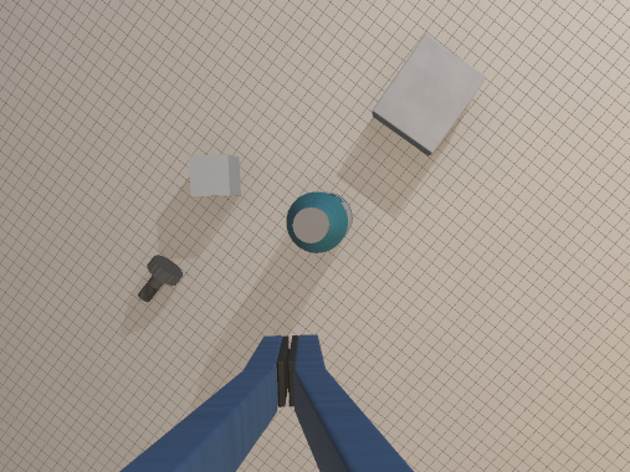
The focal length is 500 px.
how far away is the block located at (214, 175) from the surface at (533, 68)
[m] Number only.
0.348
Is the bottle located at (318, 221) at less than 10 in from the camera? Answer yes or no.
No
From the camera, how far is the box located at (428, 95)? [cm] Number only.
49.4
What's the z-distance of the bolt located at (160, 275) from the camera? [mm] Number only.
548
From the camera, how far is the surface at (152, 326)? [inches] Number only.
23.4
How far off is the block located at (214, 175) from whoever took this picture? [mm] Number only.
527
